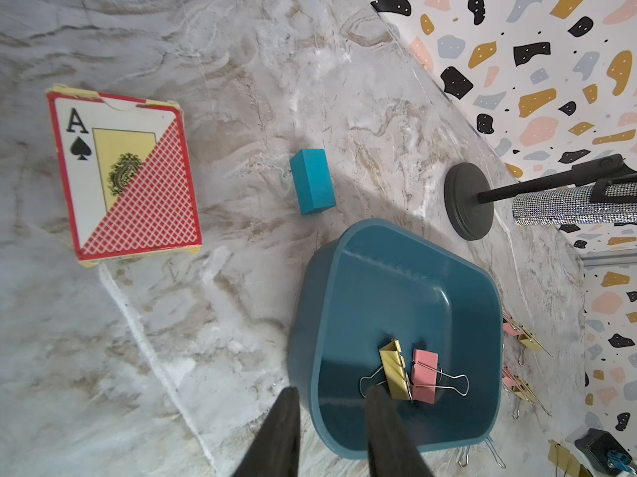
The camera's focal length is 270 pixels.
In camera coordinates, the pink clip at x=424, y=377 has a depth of 11.2 inches.
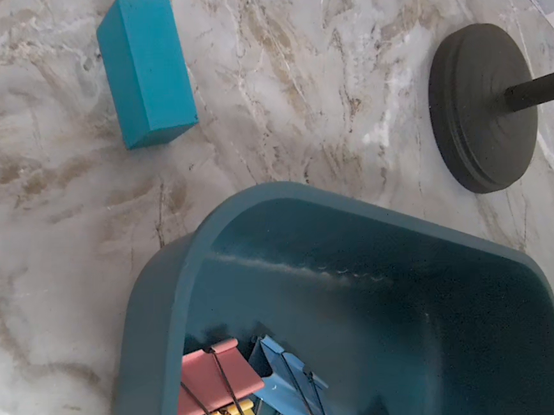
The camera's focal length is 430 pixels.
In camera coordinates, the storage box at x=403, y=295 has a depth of 11.7 inches.
